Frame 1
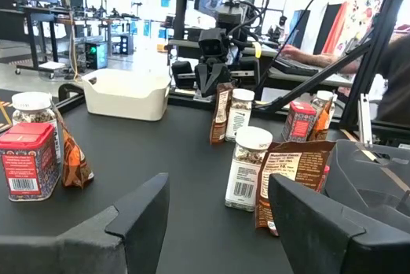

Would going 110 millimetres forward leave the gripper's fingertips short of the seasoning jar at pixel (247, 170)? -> Yes
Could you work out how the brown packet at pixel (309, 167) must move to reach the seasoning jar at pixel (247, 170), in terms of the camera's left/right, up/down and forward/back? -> Left: 68 millimetres, down: 6 millimetres, forward: 26 millimetres
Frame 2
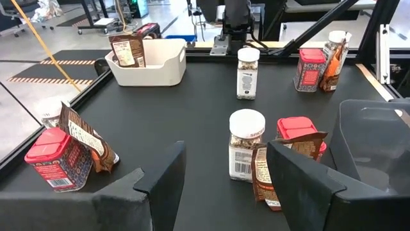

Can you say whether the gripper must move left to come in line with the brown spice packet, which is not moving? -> No
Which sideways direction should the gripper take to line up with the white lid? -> Right
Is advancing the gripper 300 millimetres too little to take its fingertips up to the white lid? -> No
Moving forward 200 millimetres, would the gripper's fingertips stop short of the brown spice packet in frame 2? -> No
